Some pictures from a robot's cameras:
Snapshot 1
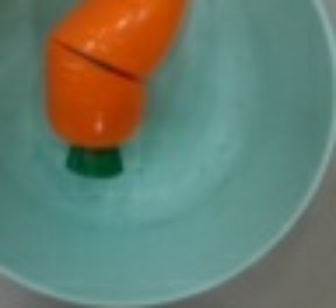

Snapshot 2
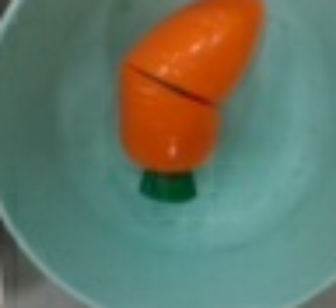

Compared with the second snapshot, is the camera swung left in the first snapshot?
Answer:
No.
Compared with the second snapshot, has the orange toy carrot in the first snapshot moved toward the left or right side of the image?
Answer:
Left.
